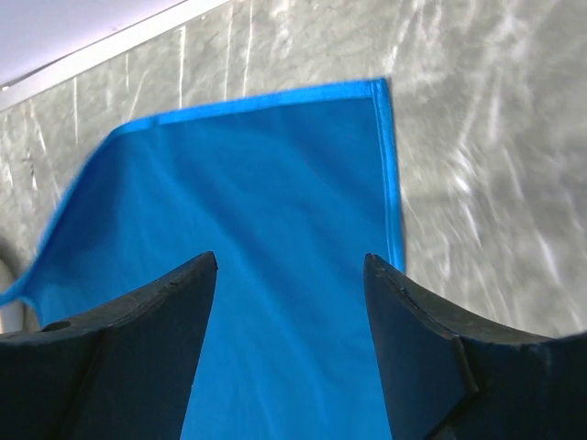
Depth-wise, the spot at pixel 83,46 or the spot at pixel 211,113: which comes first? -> the spot at pixel 211,113
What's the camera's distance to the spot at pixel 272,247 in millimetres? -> 255 mm
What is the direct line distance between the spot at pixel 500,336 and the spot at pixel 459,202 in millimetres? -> 135 mm
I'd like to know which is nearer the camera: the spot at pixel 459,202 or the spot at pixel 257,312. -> the spot at pixel 459,202
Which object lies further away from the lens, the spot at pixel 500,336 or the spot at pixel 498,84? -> the spot at pixel 498,84
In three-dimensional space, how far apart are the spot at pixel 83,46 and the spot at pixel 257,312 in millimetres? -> 281 mm
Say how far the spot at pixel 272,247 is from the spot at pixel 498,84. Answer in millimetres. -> 165 mm
